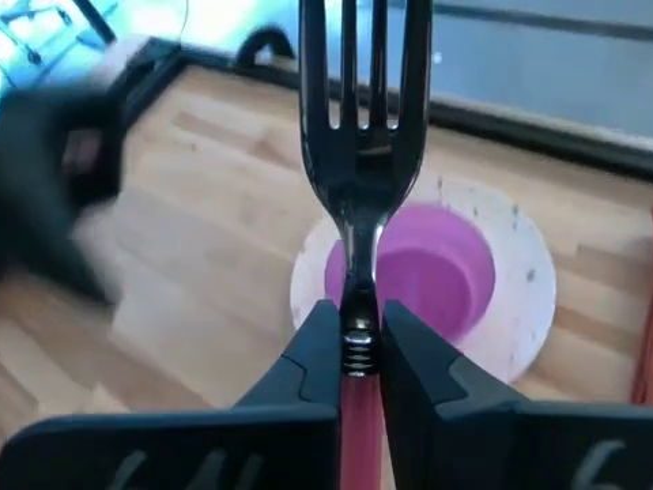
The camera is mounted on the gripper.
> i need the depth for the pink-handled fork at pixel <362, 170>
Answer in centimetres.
10.2 centimeters
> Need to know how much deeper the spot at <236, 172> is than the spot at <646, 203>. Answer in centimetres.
15.1 centimeters
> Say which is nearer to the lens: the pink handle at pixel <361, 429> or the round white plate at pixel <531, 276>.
the pink handle
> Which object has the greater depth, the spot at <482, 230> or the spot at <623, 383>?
the spot at <482, 230>
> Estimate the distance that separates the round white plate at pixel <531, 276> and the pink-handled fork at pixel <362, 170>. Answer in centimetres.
28.3 centimeters
